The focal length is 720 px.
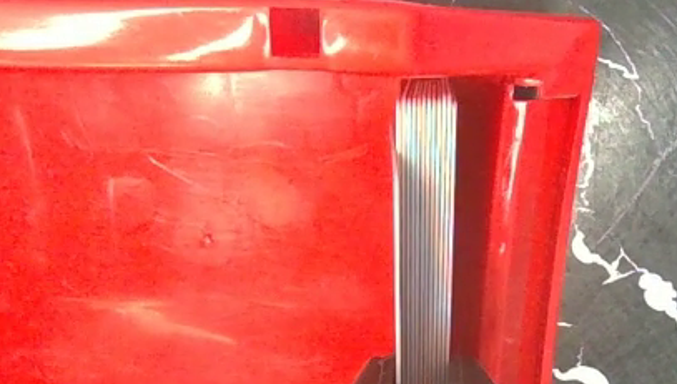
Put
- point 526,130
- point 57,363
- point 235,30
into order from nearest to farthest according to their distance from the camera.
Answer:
point 235,30
point 526,130
point 57,363

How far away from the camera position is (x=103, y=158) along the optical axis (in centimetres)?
18.6

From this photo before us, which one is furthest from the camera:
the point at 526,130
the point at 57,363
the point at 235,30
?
the point at 57,363

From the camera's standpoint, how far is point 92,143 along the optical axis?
185 mm

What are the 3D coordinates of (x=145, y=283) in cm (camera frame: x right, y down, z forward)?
(-4.9, 2.4, 19.4)

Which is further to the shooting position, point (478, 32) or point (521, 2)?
point (521, 2)

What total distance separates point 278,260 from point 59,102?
0.207 ft

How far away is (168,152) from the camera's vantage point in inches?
7.23

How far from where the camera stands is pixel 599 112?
18.2 centimetres

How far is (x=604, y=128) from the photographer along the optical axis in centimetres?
18.3

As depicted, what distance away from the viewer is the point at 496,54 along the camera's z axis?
11.2 cm

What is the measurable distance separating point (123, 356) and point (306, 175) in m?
0.07

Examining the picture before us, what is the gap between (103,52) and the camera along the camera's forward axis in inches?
4.09

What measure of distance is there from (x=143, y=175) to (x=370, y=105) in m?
0.06

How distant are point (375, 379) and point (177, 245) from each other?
8.4cm

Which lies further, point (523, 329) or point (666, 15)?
point (666, 15)

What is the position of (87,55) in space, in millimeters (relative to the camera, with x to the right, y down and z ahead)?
(-33, -18, 105)

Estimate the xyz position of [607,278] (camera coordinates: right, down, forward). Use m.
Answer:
(0.076, 0.024, 0.193)

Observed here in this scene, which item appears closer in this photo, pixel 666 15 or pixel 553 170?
pixel 553 170

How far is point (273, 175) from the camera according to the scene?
183mm

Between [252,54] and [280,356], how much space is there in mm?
112

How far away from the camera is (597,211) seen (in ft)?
0.62

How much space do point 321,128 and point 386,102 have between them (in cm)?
1.7
